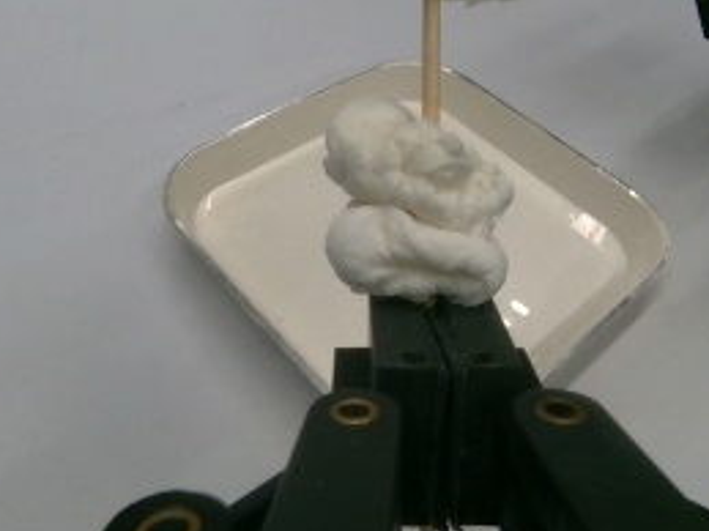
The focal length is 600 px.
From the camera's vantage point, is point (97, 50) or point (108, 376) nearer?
point (108, 376)

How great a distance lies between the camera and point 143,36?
30.7cm

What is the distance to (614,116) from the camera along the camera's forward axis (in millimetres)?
297

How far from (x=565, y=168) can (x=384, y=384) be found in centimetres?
19.9

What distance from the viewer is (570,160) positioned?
0.249 m

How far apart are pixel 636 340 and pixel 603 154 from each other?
0.103 m

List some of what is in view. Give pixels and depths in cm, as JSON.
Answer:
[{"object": "tray", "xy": [192, 182], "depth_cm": 23.0}]

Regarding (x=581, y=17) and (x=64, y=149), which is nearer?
(x=64, y=149)

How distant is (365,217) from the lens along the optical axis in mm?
98

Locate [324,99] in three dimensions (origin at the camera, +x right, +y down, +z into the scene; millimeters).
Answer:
(-13, -72, 260)

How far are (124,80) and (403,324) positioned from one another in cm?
24.4

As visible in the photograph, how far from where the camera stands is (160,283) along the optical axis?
214 millimetres

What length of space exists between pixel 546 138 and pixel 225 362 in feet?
0.530

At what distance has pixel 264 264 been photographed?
22.1 cm

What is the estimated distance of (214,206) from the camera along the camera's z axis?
237 mm

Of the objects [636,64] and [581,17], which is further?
[581,17]

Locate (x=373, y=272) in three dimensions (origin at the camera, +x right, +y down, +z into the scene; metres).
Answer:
(0.003, 0.001, 0.100)

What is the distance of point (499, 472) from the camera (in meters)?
0.078
